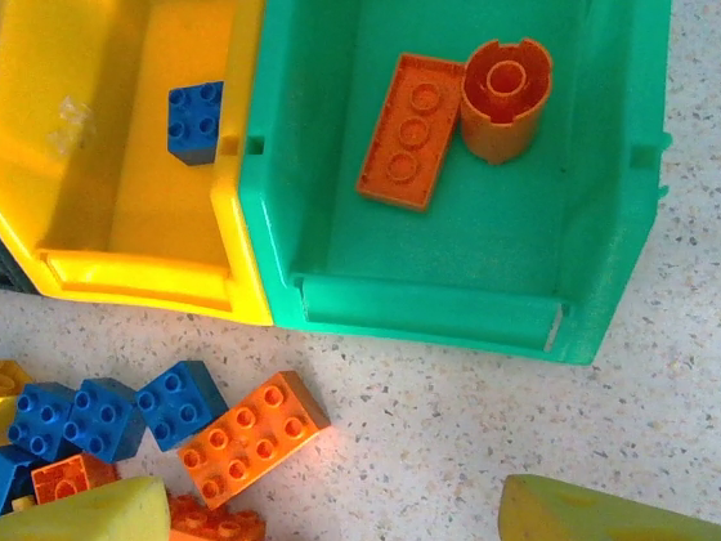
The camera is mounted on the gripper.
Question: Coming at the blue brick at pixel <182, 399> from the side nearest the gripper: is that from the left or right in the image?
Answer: right

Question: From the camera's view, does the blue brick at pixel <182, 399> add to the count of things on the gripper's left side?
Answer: yes

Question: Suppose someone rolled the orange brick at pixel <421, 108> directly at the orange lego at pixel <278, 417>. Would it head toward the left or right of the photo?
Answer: left

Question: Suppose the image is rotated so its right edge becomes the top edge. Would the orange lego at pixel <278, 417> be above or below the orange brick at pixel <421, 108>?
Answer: below

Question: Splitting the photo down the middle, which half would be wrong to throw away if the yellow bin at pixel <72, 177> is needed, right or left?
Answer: left

